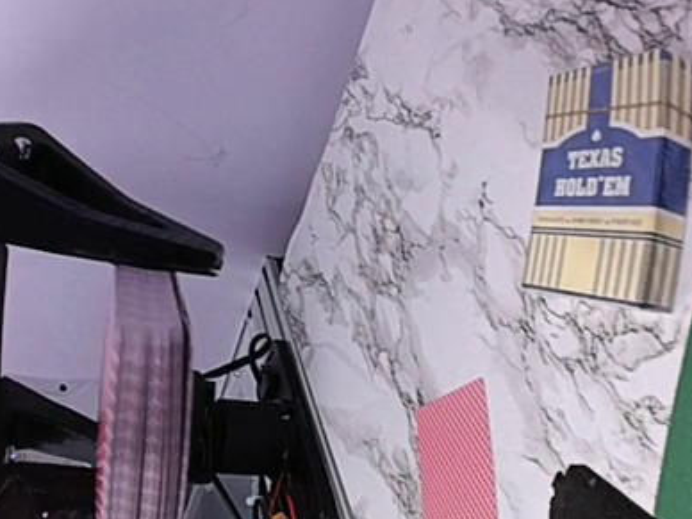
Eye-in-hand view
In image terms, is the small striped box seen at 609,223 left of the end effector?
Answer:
no
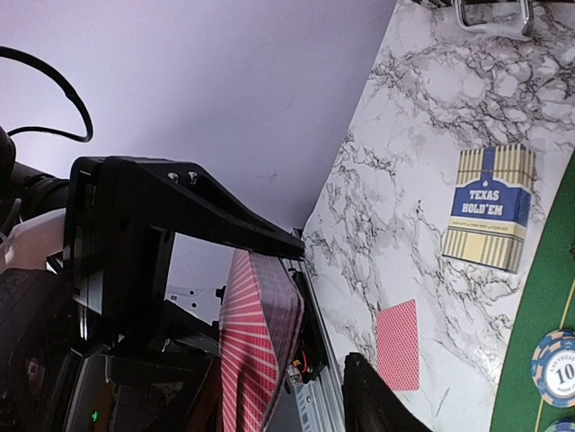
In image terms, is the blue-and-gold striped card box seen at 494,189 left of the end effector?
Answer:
no
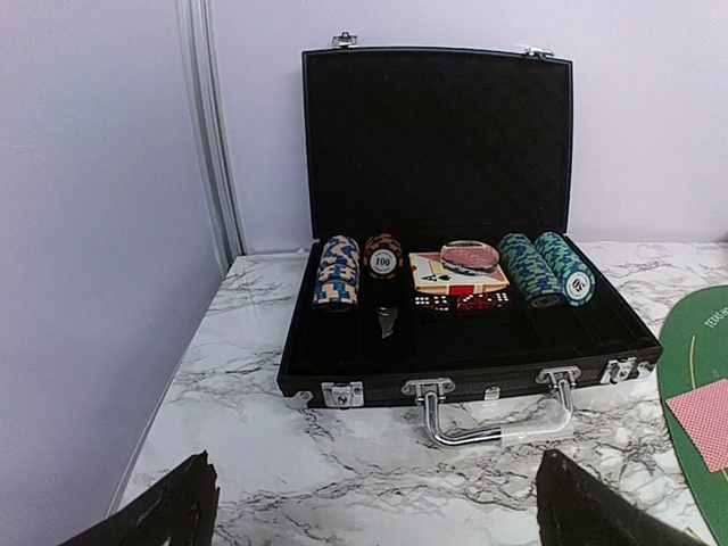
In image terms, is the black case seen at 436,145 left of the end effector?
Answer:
no
